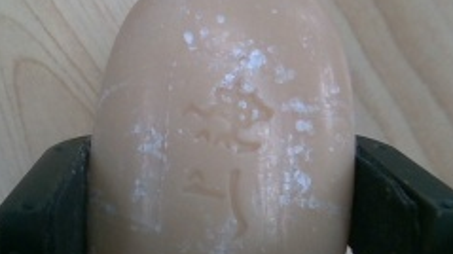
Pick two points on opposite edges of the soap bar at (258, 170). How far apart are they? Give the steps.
Actual span ≈ 5.0 cm
Endpoints: (89, 166), (351, 173)
Span in the image = √((351 − 89)² + (173 − 166)²) = 262 px
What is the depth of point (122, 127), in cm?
7.6
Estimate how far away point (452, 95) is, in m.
0.13
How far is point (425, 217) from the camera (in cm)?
6.7
